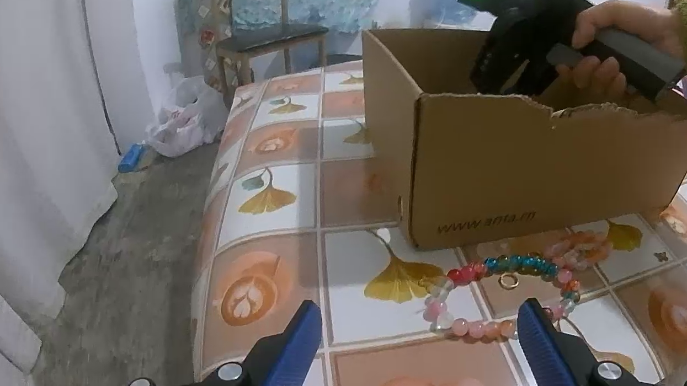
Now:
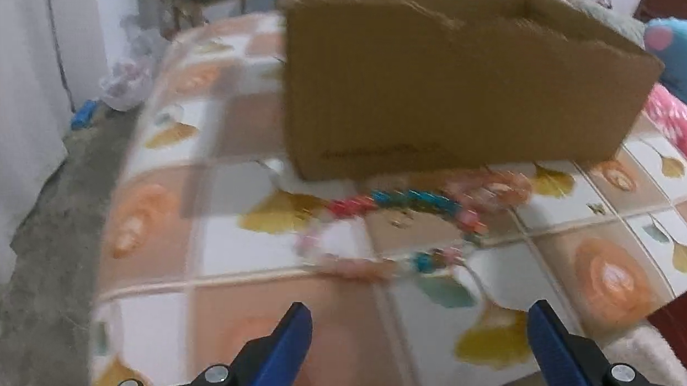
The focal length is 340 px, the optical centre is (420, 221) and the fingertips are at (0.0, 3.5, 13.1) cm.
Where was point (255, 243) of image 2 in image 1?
[383, 310]
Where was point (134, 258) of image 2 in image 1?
[255, 325]
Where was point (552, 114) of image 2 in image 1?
[623, 178]
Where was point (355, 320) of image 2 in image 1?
[485, 374]
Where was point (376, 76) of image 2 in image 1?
[490, 161]
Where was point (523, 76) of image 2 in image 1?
[604, 150]
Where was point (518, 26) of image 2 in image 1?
[604, 111]
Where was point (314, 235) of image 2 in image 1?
[438, 301]
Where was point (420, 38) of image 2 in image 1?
[528, 128]
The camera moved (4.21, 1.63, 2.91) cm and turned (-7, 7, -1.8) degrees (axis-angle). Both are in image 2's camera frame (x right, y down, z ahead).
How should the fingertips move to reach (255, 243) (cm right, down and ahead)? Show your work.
In image 1: (383, 310)
Lens distortion: too large to triangulate
Depth by eye ≈ 16.8 cm
Right of the camera ≈ -8.9 cm
Down from the camera ≈ 1.2 cm
From the fingertips = (right, down, depth) - fingertips = (-8.9, 1.2, 16.8) - (0.0, 3.5, 13.1) = (-8.9, -2.3, 3.7) cm
Between the fingers? no
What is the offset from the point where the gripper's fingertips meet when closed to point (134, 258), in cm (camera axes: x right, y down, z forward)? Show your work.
In image 1: (255, 325)
Lens distortion: too large to triangulate
Depth by eye ≈ 14.0 cm
Right of the camera ≈ -16.1 cm
Down from the camera ≈ 2.1 cm
From the fingertips = (right, down, depth) - fingertips = (-16.1, 2.1, 14.0) - (0.0, 3.5, 13.1) = (-16.1, -1.4, 0.9) cm
Between the fingers? no
